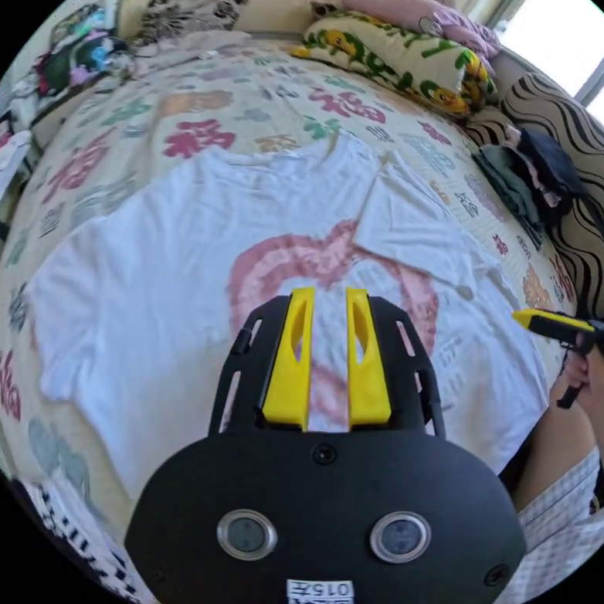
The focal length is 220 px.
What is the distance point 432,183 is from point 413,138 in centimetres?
20.1

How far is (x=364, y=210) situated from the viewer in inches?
11.36

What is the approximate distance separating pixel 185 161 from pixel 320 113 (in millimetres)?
320

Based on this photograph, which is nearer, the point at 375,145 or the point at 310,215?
the point at 310,215

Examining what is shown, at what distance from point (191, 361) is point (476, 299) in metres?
0.395

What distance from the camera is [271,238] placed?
253 millimetres

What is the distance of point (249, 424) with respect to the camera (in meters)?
0.062

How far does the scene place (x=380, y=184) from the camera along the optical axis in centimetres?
31.5

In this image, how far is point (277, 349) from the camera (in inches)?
3.36

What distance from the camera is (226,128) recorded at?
31.9 centimetres

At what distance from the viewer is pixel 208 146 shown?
29.8cm

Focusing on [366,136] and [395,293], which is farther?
[366,136]

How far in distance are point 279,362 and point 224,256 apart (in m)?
0.191

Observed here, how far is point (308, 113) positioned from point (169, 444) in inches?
23.93

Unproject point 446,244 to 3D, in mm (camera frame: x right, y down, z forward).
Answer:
(237, -92, 298)

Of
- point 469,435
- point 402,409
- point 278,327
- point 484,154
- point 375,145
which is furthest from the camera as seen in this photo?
point 484,154

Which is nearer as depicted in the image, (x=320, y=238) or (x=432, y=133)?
(x=320, y=238)

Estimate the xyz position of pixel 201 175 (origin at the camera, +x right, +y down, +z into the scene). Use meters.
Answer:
(-0.152, -0.177, 0.265)

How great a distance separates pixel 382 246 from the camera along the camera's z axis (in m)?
0.272

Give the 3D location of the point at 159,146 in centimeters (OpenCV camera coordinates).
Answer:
(-26.4, -26.3, 27.7)

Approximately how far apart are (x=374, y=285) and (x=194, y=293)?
20.8 centimetres

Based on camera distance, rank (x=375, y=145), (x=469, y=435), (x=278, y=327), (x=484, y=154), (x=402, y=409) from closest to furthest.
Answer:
1. (x=402, y=409)
2. (x=278, y=327)
3. (x=469, y=435)
4. (x=375, y=145)
5. (x=484, y=154)

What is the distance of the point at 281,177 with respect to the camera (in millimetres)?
286
